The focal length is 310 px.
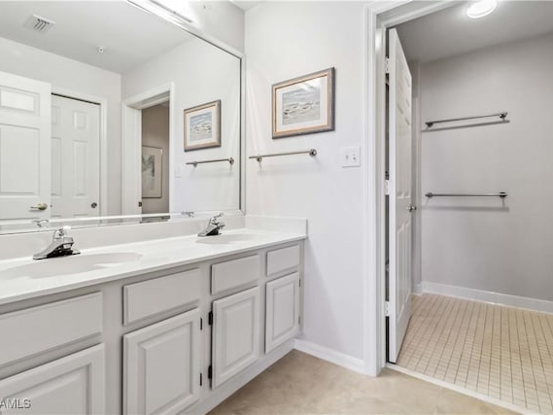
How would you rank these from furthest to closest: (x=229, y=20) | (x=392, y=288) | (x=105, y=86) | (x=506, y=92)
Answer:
(x=506, y=92) → (x=229, y=20) → (x=392, y=288) → (x=105, y=86)

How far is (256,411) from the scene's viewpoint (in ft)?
4.62

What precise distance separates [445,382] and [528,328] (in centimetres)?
120

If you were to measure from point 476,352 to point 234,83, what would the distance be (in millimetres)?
2412

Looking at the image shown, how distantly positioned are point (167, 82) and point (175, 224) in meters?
0.84

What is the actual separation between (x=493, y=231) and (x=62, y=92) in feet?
11.1

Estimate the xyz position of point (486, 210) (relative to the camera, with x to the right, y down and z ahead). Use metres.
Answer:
(1.96, 0.03, 2.88)

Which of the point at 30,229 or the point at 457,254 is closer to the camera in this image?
the point at 30,229

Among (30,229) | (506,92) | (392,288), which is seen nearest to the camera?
(30,229)

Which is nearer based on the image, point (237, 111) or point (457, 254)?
point (237, 111)

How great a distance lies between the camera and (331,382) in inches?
64.2

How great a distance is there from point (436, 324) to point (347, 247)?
1.26 m

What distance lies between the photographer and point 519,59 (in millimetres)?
2704

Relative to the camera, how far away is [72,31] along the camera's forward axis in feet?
4.57

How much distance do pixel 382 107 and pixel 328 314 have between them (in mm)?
1237

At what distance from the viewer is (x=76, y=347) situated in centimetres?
92

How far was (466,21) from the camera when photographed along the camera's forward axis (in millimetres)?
2401

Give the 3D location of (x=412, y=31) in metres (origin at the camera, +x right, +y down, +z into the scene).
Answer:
(1.13, -1.46, 2.55)

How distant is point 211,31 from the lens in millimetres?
1989

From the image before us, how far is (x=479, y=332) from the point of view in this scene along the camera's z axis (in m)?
2.25

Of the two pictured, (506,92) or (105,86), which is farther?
(506,92)

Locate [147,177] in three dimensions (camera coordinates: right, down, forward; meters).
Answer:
(-0.73, -0.17, 1.73)

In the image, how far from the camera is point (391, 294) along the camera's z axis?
179 cm
